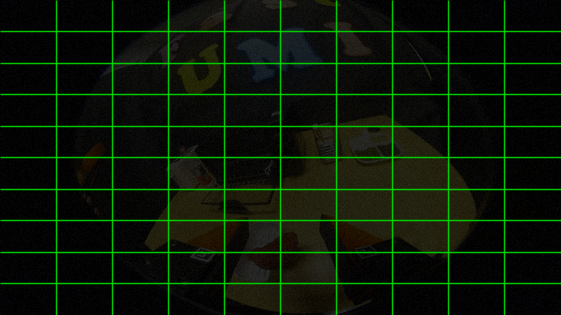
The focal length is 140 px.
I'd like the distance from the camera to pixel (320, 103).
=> By my estimate, pixel (320, 103) is 585 millimetres from the camera.
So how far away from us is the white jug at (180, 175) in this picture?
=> The range from the camera to the white jug at (180, 175) is 532 millimetres.
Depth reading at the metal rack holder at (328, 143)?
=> From where the picture was taken, the metal rack holder at (328, 143) is about 416 millimetres away.
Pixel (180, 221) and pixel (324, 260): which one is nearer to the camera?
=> Comparing how far pixel (180, 221) and pixel (324, 260) are from the camera, the nearer is pixel (324, 260).
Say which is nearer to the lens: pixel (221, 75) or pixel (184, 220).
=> The nearer to the camera, of pixel (221, 75) and pixel (184, 220), is pixel (184, 220).
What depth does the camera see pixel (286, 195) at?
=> Pixel (286, 195) has a depth from the camera of 359 millimetres.
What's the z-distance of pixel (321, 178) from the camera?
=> The camera is separated from pixel (321, 178) by 364 millimetres.
